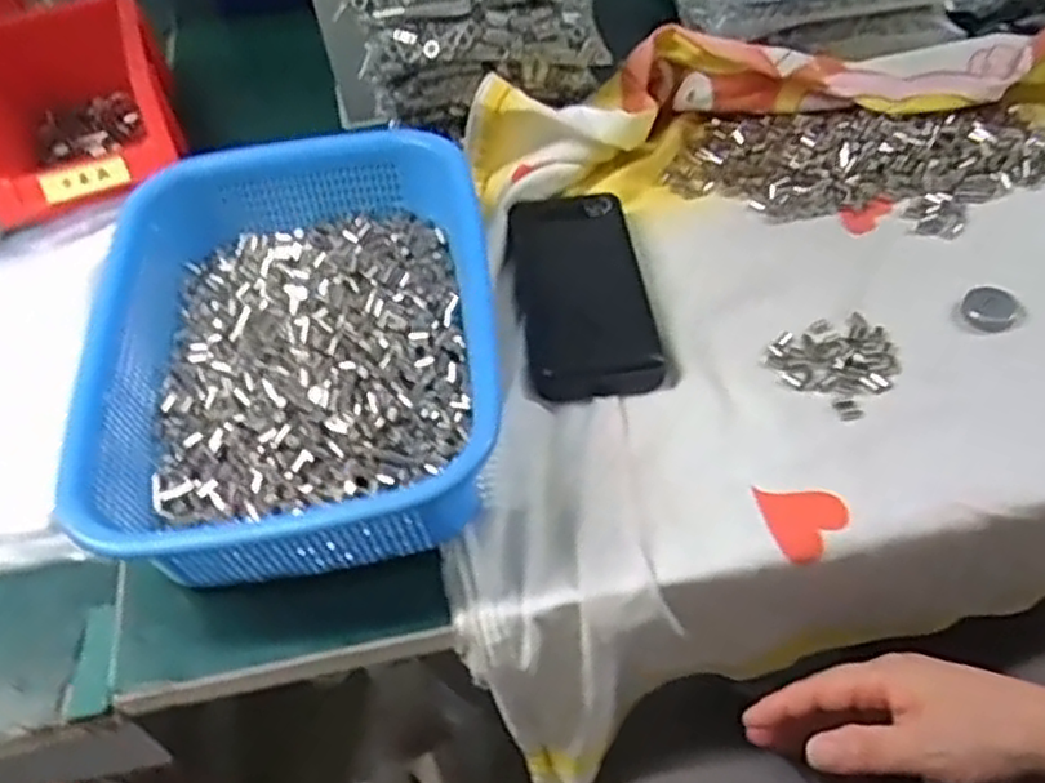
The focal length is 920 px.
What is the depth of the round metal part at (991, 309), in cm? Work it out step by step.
Edge pixels: (958, 309), (1024, 309)
Actual size ≈ 3.9 cm
Apparent size = 1024 − 958 = 66 px
Distance = focal length × actual size / apparent size = 920 × 3.9 / 66 = 54.4 cm
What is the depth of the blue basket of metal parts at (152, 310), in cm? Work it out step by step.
Edge pixels: (283, 140), (283, 578)
Actual size ≈ 24.2 cm
Apparent size = 578 − 140 = 438 px
Distance = focal length × actual size / apparent size = 920 × 24.2 / 438 = 50.8 cm
